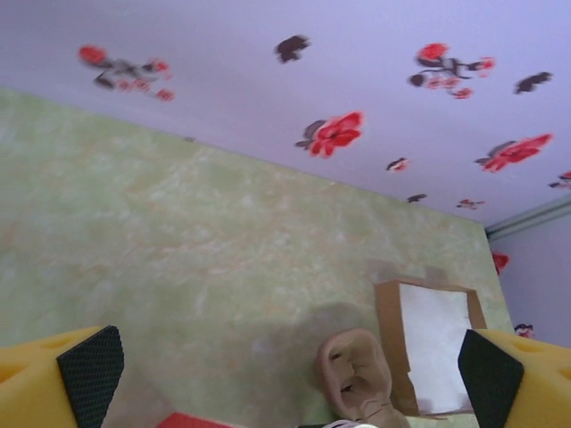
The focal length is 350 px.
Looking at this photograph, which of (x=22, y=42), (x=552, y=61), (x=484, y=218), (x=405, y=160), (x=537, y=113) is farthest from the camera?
(x=484, y=218)

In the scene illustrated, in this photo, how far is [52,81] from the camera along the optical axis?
1.459ft

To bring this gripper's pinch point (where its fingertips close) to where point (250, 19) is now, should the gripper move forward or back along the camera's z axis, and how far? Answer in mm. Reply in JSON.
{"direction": "forward", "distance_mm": 284}

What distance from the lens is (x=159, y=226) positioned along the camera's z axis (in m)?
0.476

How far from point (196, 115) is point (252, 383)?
0.378m

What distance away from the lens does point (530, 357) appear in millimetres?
72

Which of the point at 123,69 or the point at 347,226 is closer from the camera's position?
the point at 123,69

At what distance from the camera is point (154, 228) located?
0.471m

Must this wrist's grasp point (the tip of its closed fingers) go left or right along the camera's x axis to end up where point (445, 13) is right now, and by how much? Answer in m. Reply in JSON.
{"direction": "right", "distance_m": 0.174}

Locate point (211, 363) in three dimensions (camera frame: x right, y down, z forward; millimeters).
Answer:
(-93, 188, 439)

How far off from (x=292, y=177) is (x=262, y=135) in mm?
109

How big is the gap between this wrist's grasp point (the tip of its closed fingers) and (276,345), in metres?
0.424

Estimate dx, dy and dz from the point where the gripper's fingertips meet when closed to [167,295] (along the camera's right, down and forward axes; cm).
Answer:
(-15.2, 7.4, 35.0)

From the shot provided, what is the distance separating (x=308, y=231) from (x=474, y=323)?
374 millimetres

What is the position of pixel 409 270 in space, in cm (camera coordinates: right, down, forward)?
(24.1, 11.1, 68.4)

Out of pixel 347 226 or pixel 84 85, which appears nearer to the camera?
pixel 84 85

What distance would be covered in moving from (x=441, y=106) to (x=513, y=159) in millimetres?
233

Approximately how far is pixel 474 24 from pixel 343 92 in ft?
0.544

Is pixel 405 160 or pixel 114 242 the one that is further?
pixel 405 160

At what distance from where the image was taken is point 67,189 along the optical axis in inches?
17.19

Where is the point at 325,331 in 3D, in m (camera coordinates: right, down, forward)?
(0.061, 0.180, 0.537)

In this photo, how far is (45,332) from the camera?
14.52 inches

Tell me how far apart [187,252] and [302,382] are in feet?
0.789

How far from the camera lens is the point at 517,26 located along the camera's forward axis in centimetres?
39.5

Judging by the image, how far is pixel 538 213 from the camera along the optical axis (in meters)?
0.812

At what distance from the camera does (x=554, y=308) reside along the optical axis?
2.543ft

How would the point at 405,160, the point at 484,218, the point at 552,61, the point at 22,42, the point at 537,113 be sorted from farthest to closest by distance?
1. the point at 484,218
2. the point at 405,160
3. the point at 537,113
4. the point at 552,61
5. the point at 22,42
